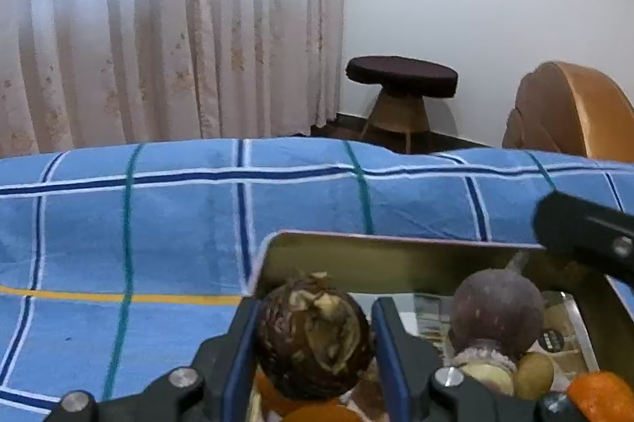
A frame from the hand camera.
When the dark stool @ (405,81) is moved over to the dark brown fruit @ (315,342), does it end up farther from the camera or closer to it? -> closer
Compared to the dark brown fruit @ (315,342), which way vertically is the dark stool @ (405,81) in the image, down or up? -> up
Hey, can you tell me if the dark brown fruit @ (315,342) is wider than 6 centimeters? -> Nope
